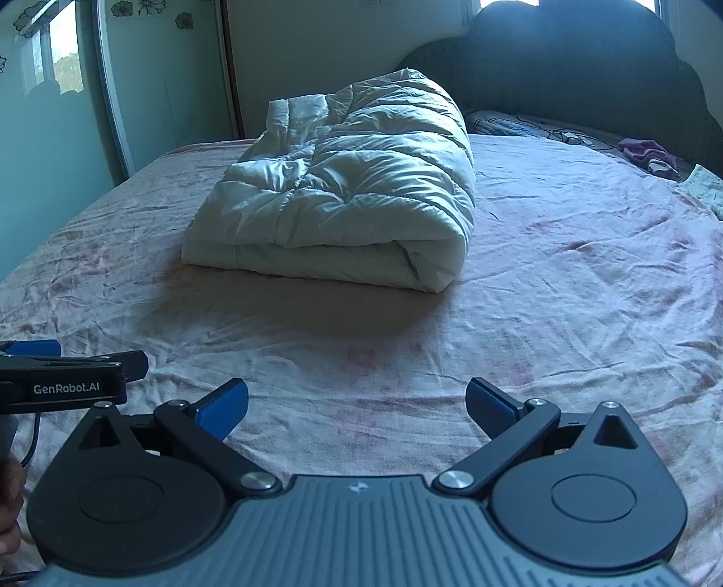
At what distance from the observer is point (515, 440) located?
0.070m

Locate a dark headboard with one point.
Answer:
(588,68)

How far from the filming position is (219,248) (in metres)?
0.294

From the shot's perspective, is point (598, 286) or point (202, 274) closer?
point (598, 286)

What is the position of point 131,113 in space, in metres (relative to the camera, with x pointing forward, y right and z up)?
(0.854, -0.820, 0.679)

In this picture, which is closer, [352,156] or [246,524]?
[246,524]

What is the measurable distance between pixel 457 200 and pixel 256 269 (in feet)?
0.619

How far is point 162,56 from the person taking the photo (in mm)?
888

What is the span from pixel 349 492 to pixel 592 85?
1.791 metres

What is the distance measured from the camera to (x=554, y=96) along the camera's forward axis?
114.8 centimetres

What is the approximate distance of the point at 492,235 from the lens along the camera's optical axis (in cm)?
33.6

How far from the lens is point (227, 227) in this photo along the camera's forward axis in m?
0.268

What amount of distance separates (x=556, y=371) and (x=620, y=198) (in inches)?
16.87

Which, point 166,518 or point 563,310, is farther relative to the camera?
point 563,310

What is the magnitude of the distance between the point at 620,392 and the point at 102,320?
442mm

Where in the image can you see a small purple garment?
(646, 154)

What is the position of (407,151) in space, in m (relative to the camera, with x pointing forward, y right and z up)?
(0.276, 0.041, 0.134)

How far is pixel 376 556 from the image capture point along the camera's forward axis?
40mm

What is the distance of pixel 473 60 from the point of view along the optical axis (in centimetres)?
115.3
